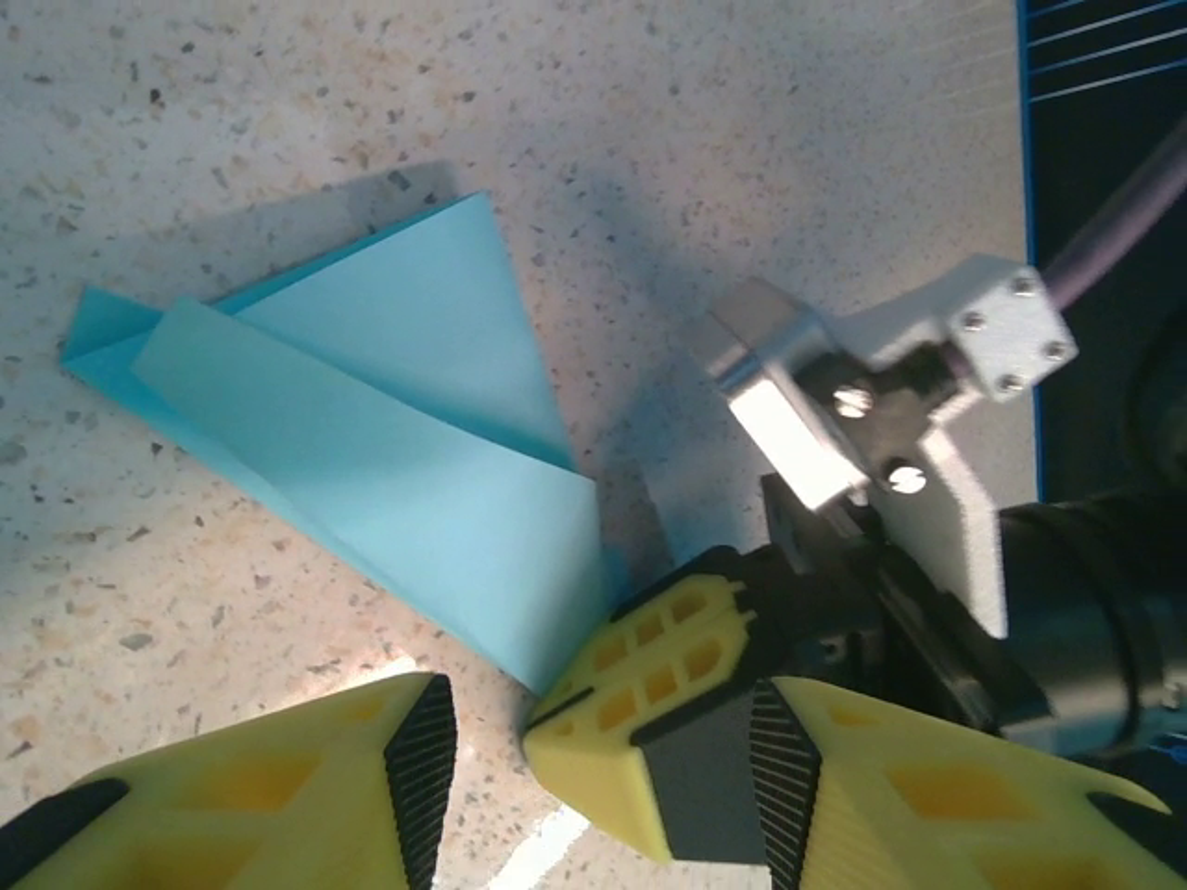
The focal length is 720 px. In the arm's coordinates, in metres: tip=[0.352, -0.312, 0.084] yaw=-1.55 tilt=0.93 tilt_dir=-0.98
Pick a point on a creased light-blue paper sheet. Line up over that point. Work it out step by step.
Creased light-blue paper sheet: pixel (438, 486)
Spot straight below the gripper: (332, 612)
Gap right in the picture ~ 0.018 m
Gap up in the picture ~ 0.025 m
Picture right, in the arm's axes = (cos(yaw), sin(yaw)) = (cos(-1.55), sin(-1.55)) = (0.021, -1.000)
Picture up, in the arm's axes = (-sin(yaw), cos(yaw)) = (1.000, 0.021)
Move = gap right * picture right + gap up * picture up = 0.018 * (0.021, -1.000) + 0.025 * (1.000, 0.021) = (0.025, -0.017) m
Goal = tip + move = (0.352, -0.312) + (0.025, -0.017) = (0.377, -0.329) m
Length of the move = sqrt(0.025**2 + (-0.017)**2) = 0.030 m
Lined up before the move (within 0.02 m)? 0.030 >= 0.02, so no
